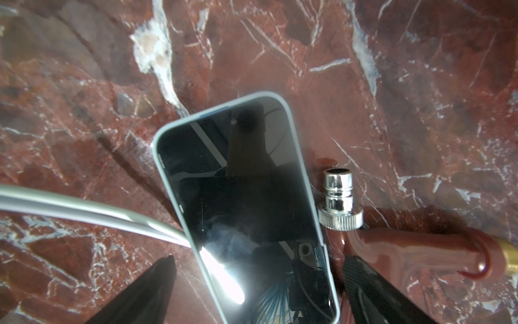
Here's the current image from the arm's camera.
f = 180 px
Could you tell me the side and height adjustment to line the gripper up with the phone at pixel (246,202)? Answer: 1 centimetre to the left; 2 centimetres up
Can you tell me how I should move the hand, sideways, vertically and forward or back, to get to the shiny metal fitting at pixel (337,199)? Answer: 4 centimetres to the right; 3 centimetres up; 2 centimetres forward
Along the gripper's forward direction, how far do the fingertips have left to the phone at pixel (246,202)? Answer: approx. 2 centimetres
